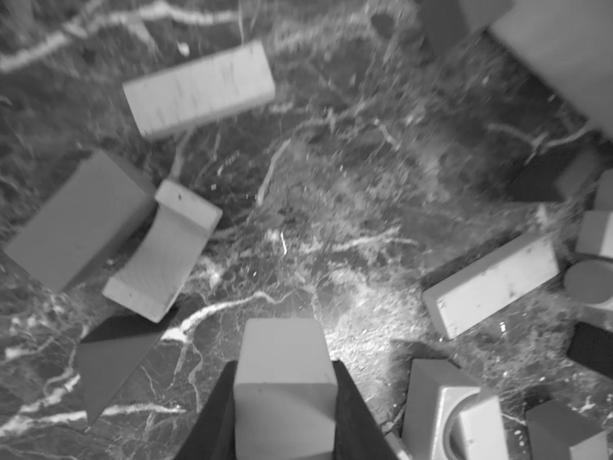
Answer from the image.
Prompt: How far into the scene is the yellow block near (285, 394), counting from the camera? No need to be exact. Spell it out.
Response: Seven centimetres.

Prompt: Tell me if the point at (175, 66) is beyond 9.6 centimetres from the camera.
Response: Yes.

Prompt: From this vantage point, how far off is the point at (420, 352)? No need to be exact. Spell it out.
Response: Nineteen centimetres.

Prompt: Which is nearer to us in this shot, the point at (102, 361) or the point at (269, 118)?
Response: The point at (102, 361).

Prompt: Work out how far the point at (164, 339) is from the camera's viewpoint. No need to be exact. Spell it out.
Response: Fifteen centimetres.

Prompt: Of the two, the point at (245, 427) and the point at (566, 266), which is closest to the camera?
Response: The point at (245, 427).

